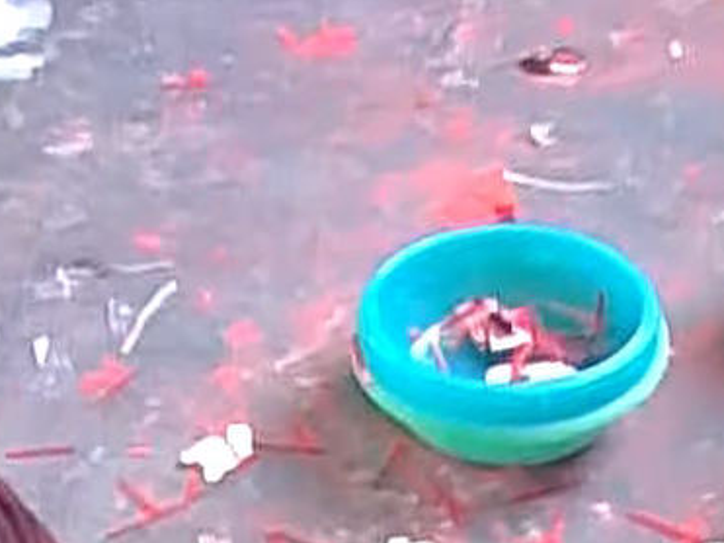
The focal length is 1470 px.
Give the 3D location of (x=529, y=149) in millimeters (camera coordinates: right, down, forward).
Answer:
(170, -124, 1520)

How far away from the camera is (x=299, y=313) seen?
1.34 m

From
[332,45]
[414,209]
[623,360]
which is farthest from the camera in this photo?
[332,45]

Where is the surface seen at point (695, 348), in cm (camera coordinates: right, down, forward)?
(27.1, 6.3, 121.5)

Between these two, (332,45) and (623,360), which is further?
(332,45)

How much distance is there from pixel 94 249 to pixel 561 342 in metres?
0.54

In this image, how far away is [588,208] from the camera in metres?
1.46

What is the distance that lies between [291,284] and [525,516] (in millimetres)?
359

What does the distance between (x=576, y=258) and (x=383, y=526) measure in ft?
0.92

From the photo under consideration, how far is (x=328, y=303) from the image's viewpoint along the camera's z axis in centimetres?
134.4

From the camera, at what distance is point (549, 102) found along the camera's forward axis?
168.6 centimetres

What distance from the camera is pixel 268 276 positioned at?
1377 millimetres

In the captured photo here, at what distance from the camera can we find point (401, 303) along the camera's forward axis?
1221 mm

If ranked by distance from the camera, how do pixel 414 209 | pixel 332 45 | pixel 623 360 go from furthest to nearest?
1. pixel 332 45
2. pixel 414 209
3. pixel 623 360

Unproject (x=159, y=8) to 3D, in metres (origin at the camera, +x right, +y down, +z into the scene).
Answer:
(-0.273, -0.351, 1.969)

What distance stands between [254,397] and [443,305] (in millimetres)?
185

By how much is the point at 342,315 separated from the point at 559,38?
1.791ft

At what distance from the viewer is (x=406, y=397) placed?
1.11 meters

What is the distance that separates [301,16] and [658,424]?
0.97m

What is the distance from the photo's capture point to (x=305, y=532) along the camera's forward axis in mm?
1106

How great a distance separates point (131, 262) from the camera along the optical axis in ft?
4.75

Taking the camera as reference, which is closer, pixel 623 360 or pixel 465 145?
pixel 623 360
